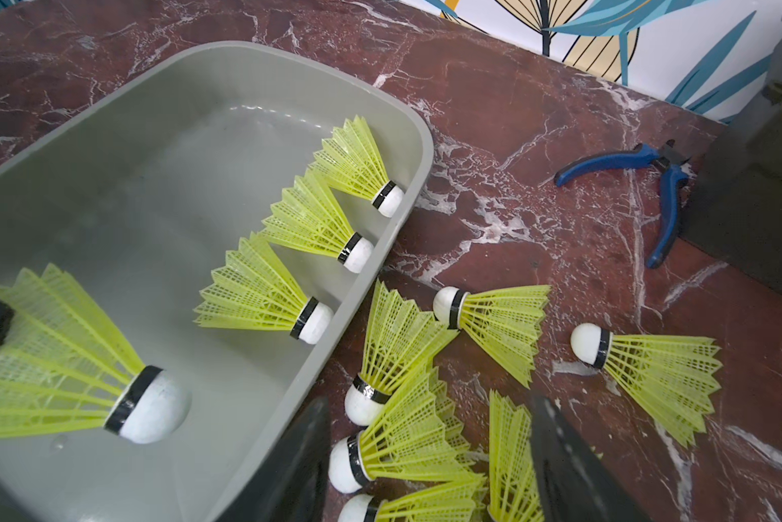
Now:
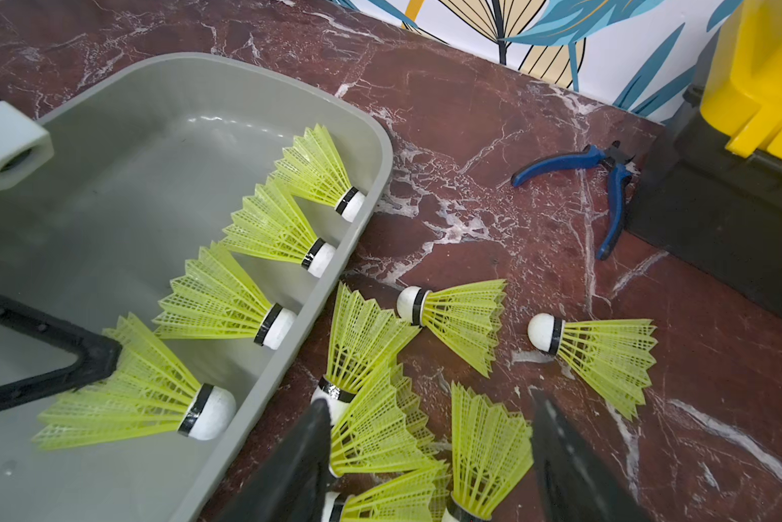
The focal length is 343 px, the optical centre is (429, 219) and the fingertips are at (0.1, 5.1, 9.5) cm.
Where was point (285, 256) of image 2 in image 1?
[321, 250]
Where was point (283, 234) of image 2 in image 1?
[320, 227]
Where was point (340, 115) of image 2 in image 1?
[380, 106]
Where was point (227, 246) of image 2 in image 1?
[266, 237]
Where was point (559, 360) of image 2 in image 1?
[604, 374]
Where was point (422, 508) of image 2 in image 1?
out of view
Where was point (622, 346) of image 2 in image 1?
[680, 366]
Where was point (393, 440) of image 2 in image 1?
[431, 449]
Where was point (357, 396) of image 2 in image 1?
[392, 398]
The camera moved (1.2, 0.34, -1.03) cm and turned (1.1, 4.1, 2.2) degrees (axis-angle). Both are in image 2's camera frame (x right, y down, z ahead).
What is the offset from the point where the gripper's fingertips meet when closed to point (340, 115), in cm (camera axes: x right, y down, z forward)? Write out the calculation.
Same point in image 1: (380, 106)
Lens distortion: small
With the camera's turn undone = (380, 106) rotated by (-1.1, -4.1, -2.2) degrees = (351, 114)
Shift in x = 351 - 340 = 11 px
Pixels from centre = 351 - 429 = -78 px
Depth = (focal length × move right - pixels from centre × move ahead) / shift = (343 × 1.2 - (-78) × (-1.03)) / 11 = (411.6 - 80.34) / 11 = 331.26 / 11 = 30.1 cm
Right of the camera ≈ -7.8 cm
Down from the camera ≈ -8.5 cm
From the fingertips = (right, down, depth) - fingertips = (-7.8, -8.5, 30.1) - (0.1, 5.1, 9.5) = (-7.9, -13.6, 20.6) cm
Is that point where the fingertips would close? no
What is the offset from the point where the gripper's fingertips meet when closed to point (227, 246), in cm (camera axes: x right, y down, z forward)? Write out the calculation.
Same point in image 1: (266, 237)
Lens distortion: small
With the camera's turn undone = (266, 237) rotated by (-1.1, -4.1, -2.2) degrees = (236, 251)
Shift in x = 236 - 227 = 9 px, too small to triangulate
Depth by eye ≈ 24.8 cm
Right of the camera ≈ -14.7 cm
Down from the camera ≈ 1.8 cm
From the fingertips = (right, down, depth) - fingertips = (-14.7, 1.8, 24.8) - (0.1, 5.1, 9.5) = (-14.8, -3.3, 15.3) cm
Is that point where the fingertips would close? no
